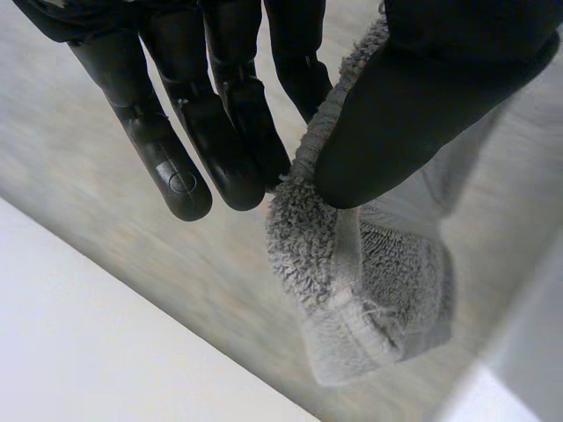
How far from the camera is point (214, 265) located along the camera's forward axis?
2.009 feet

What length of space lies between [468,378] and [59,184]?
0.80 m

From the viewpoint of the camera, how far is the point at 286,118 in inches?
23.08

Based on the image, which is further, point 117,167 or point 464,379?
point 117,167

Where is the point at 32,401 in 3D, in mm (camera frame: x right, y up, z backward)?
(-453, -341, -622)

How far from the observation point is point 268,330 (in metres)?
0.59

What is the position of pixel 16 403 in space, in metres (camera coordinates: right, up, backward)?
(-0.486, -0.347, -0.627)

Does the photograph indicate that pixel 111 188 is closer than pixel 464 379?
No

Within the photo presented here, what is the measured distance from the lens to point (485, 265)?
0.53 metres

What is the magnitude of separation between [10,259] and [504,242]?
0.86 metres

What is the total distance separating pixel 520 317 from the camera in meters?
0.51

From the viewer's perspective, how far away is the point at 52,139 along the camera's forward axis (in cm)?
67.1

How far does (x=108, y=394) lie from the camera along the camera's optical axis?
0.60 meters

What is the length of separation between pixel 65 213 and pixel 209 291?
32.6 cm

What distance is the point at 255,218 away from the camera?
0.60m

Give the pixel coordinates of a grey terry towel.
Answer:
(352, 290)

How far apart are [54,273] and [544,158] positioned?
2.778 feet
